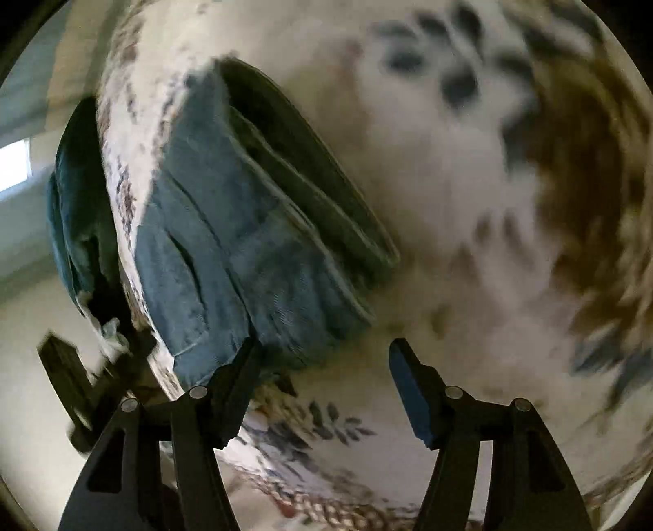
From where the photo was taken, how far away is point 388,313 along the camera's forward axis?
0.501 feet

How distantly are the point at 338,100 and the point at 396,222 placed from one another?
0.080 metres

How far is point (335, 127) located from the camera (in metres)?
0.128

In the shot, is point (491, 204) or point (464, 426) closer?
point (464, 426)

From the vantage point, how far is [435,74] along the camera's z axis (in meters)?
0.088

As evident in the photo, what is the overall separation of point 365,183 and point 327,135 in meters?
0.039

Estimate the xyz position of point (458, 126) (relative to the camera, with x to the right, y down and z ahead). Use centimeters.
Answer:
(5.7, -7.0, 9.4)

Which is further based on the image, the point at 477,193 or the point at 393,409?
the point at 393,409

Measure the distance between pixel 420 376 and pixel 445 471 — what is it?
4.5cm

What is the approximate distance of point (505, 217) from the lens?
98 mm

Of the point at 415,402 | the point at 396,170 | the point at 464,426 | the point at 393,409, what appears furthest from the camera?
the point at 393,409

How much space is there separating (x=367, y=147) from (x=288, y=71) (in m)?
0.088

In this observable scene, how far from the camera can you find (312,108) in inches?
5.16

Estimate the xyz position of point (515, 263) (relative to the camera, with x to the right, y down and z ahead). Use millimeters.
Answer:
(87, -6, 101)

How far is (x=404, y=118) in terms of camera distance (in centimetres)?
10.7

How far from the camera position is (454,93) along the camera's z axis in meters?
0.088

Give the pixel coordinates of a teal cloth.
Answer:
[74, 204]

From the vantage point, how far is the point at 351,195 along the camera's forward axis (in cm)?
13.4

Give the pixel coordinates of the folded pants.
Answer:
(229, 245)
